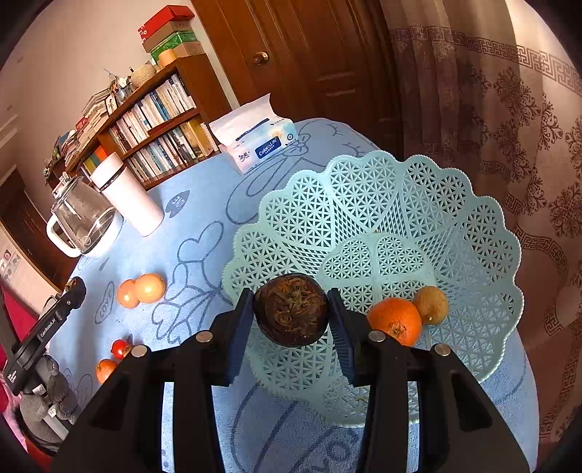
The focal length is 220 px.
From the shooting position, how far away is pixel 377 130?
3.154 feet

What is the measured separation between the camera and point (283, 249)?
0.199m

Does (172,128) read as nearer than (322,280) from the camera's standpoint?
No

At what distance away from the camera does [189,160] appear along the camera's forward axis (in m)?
1.102

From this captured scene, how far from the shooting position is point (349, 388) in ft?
0.347

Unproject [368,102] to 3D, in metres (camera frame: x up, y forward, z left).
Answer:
(0.642, 0.868, -0.376)

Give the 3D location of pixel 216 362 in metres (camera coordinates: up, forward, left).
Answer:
(-0.045, 0.069, 0.026)

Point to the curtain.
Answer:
(509, 120)

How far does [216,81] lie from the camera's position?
0.866m

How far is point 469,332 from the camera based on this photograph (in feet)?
0.320

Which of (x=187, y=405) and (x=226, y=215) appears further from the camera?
(x=226, y=215)

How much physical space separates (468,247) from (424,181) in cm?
7.1

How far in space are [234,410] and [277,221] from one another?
0.554 ft

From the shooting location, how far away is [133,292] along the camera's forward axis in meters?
0.235

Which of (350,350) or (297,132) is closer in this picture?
(350,350)

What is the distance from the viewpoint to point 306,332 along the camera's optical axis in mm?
103

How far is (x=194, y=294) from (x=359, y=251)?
17.8 centimetres

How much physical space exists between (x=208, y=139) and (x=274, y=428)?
3.675 ft
